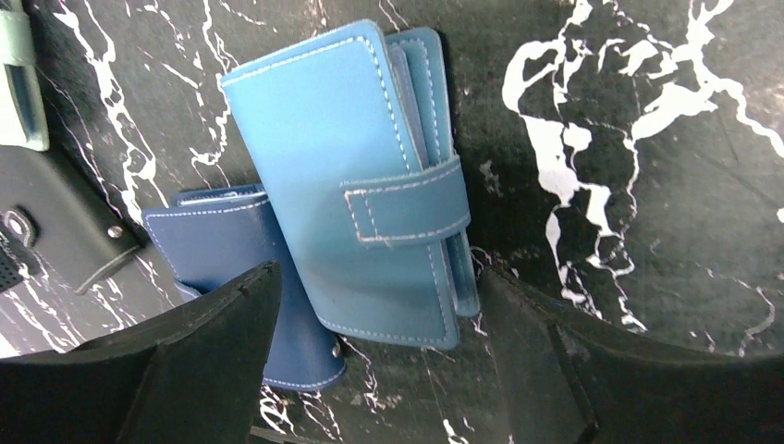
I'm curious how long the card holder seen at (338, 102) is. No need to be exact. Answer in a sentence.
Lengthwise, the card holder seen at (338, 102) comes in at around 103 millimeters.
